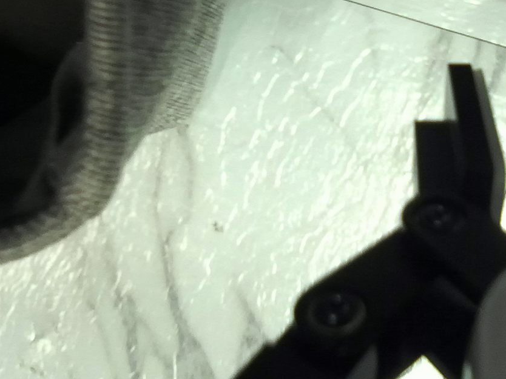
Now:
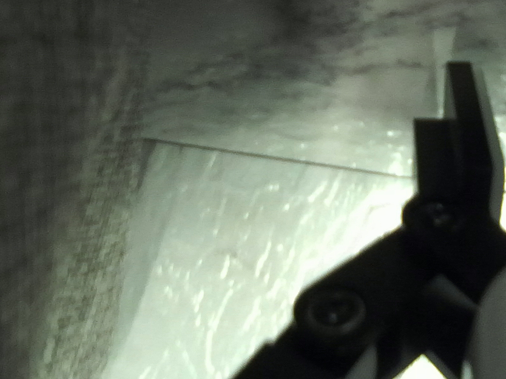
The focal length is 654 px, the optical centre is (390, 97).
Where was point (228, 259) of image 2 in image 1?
[277, 52]
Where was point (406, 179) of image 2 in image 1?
[394, 15]
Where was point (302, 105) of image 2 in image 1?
out of view
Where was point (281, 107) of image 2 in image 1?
out of view
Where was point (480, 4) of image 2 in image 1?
out of view
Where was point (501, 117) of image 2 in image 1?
out of view
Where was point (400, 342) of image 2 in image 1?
on the gripper
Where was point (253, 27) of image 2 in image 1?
out of view
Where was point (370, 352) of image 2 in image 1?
on the gripper
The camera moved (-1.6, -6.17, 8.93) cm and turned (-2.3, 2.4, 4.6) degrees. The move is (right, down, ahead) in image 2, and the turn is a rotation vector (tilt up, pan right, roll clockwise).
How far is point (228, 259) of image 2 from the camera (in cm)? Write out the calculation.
In image 1: (277, 52)
Lens distortion: small
With the camera's turn undone = (277, 52) rotated by (2.3, -2.4, -4.6) degrees = (244, 36)
Disparity in y = 36 - 259 = -223 px
Pixels from centre = 36 - 97 = -61 px
Depth = (focal length × move down - pixels from centre × move ahead) / disparity = (654 × (-6.17) - (-61) × 8.93) / (-223) = (-4035.18 - (-544.73)) / (-223) = -3490.45 / (-223) = 15.7 cm
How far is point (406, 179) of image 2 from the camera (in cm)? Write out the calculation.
In image 1: (394, 15)
Lens distortion: small
With the camera's turn undone = (394, 15) rotated by (2.3, -2.4, -4.6) degrees = (359, -11)
Disparity in y = -11 - 179 = -190 px
Pixels from centre = -11 - 97 = -108 px
Depth = (focal length × move down - pixels from centre × move ahead) / disparity = (654 × (-6.17) - (-108) × 8.93) / (-190) = (-4035.18 - (-964.44)) / (-190) = -3070.74 / (-190) = 16.2 cm
